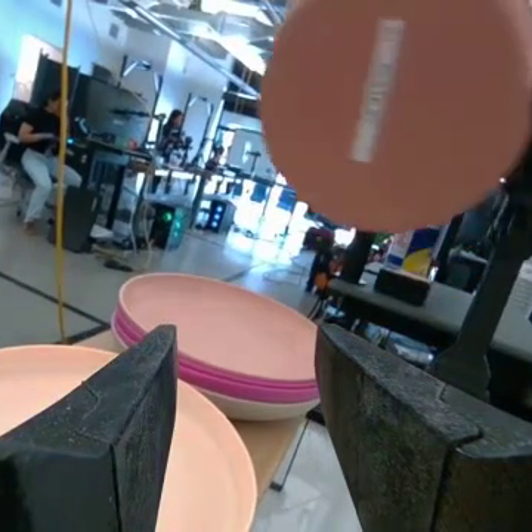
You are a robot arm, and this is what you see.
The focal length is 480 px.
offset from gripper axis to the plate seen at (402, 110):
Right 11.4 cm; up 4.8 cm
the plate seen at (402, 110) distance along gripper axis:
22.3 cm
